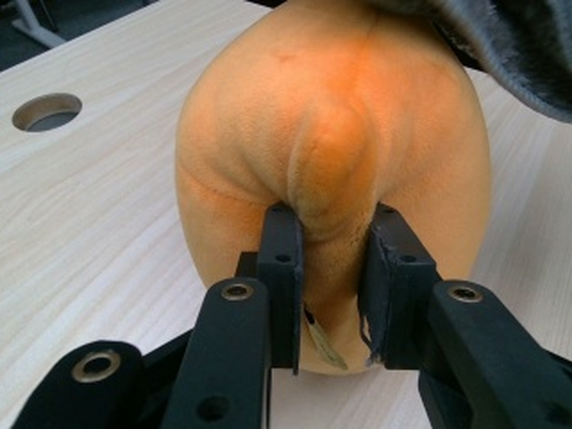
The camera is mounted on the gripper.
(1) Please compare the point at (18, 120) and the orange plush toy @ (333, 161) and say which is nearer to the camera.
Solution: The orange plush toy @ (333, 161), it seems.
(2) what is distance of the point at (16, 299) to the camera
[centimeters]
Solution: 19.8 cm, roughly.
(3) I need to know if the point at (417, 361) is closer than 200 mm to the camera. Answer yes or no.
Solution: yes
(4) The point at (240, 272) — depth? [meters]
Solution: It's about 0.089 m away.
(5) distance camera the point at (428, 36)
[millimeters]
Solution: 115 mm.
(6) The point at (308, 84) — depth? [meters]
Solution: The depth is 0.088 m.
